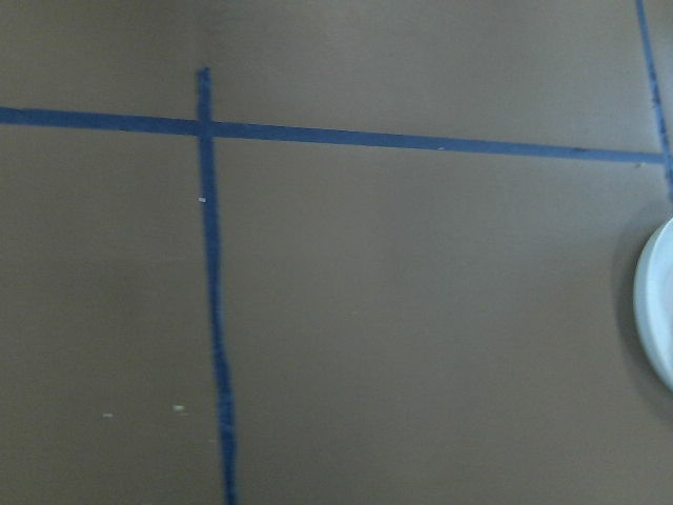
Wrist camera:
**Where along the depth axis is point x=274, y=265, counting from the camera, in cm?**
I'd say 30.7 cm.

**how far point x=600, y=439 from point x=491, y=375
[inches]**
I get 4.3 in.

